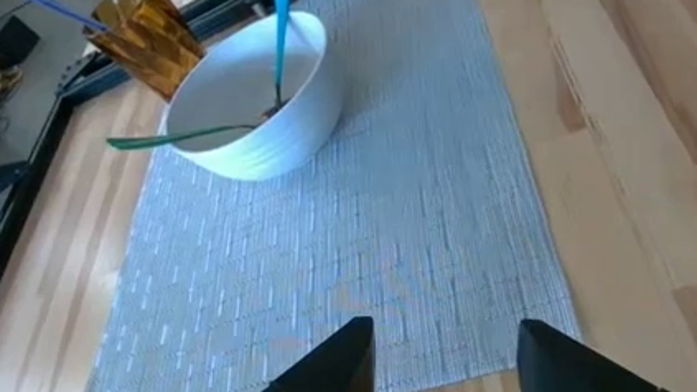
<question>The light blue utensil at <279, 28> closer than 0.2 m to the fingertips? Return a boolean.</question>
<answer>false</answer>
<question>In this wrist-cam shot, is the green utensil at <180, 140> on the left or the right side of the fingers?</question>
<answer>left</answer>
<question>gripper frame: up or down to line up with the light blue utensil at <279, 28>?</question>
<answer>up</answer>
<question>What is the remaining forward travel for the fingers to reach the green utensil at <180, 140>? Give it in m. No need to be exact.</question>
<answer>0.34 m</answer>
